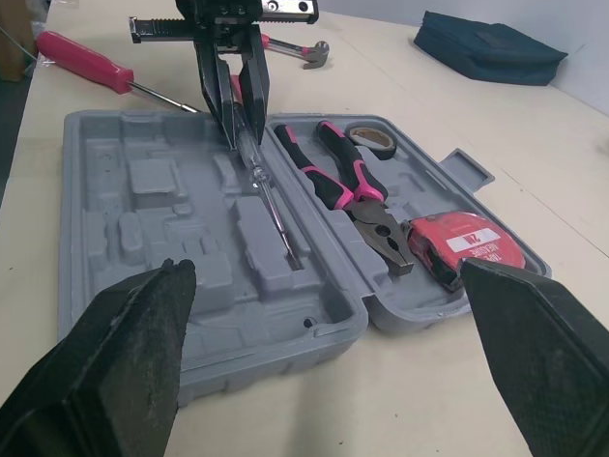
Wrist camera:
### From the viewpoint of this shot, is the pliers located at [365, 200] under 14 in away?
Yep.

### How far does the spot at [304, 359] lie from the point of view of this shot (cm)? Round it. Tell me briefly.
The range from the camera to the spot at [304, 359] is 15 cm.

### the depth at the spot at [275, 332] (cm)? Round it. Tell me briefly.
The estimated depth of the spot at [275, 332] from the camera is 16 cm.

